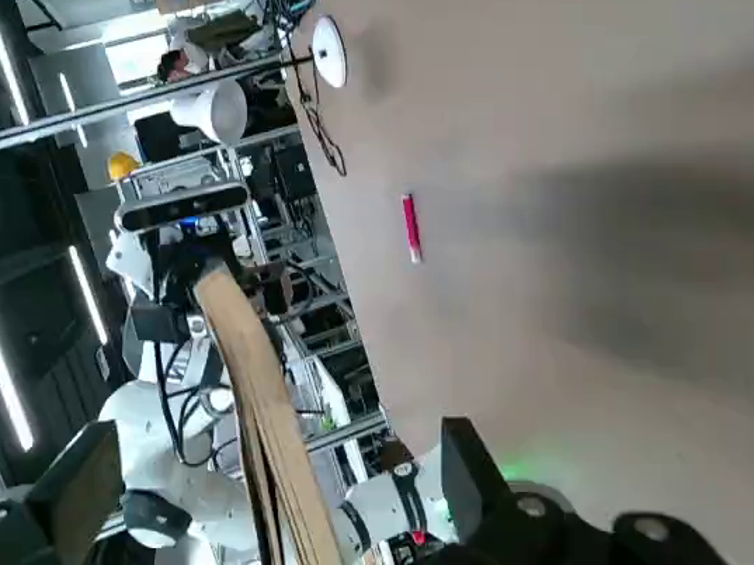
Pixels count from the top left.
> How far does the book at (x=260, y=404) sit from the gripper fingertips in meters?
About 0.053 meters from the book at (x=260, y=404).
